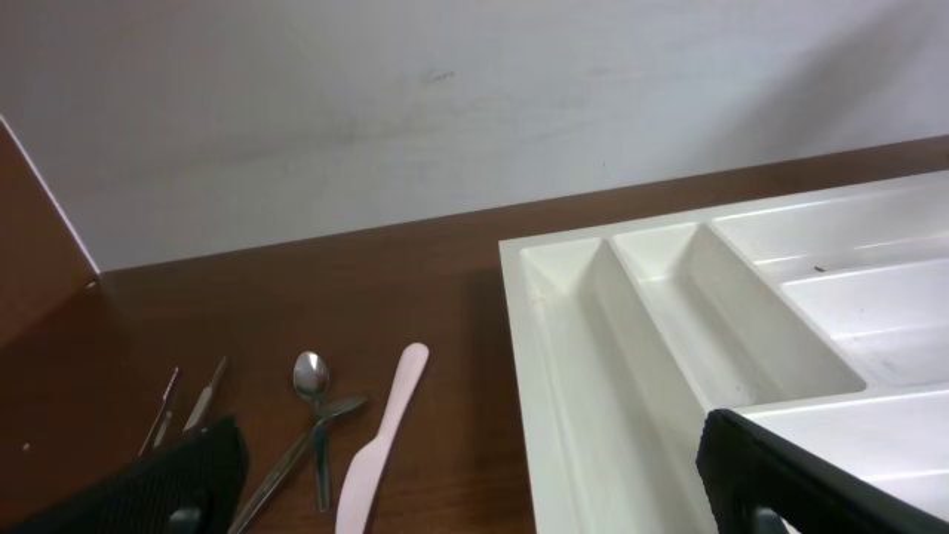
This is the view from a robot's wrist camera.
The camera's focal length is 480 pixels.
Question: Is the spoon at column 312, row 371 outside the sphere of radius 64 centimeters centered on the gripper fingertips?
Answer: no

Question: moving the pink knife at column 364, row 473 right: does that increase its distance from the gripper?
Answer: no

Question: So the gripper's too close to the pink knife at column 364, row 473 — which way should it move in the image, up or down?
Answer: up

